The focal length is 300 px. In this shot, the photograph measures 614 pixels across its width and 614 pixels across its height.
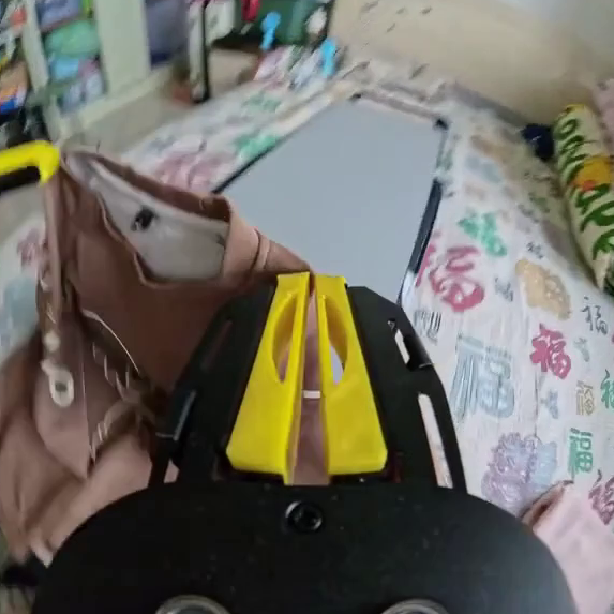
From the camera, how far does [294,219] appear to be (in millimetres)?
796

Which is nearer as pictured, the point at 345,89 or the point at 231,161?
the point at 231,161

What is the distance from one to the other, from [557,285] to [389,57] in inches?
77.60

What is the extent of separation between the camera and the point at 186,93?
2232 millimetres

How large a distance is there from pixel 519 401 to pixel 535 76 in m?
2.28

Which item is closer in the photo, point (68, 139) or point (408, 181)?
point (408, 181)

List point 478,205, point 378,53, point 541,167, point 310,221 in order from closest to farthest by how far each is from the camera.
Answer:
point 310,221, point 478,205, point 541,167, point 378,53

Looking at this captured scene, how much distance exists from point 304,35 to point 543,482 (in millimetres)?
2803

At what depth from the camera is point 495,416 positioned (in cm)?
57.1

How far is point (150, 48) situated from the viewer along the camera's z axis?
7.263 feet

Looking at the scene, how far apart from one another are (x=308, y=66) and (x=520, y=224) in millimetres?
1540

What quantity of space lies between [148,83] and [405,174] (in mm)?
3041

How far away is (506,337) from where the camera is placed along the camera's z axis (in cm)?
68.7

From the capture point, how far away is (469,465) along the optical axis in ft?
1.68

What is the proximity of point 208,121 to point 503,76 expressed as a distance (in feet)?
6.78

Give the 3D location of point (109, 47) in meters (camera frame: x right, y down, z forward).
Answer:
(-1.799, -2.291, 1.716)

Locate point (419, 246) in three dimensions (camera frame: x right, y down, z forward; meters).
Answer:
(0.313, -0.163, 0.793)

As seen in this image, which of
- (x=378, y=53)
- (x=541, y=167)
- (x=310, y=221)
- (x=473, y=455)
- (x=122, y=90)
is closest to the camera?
(x=473, y=455)

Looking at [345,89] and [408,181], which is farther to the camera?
[345,89]

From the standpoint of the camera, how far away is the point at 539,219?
1.02 meters

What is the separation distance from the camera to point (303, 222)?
0.79m

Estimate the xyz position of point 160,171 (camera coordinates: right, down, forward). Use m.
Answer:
(-0.495, -0.445, 0.878)

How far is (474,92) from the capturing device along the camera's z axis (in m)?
1.67
